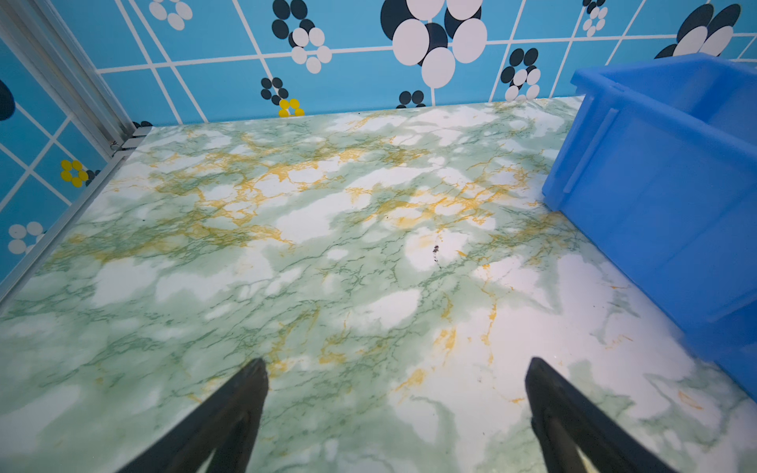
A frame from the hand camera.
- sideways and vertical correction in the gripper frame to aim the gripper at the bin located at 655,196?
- right: 187mm and up: 22mm
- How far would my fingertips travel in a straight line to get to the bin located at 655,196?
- 217mm
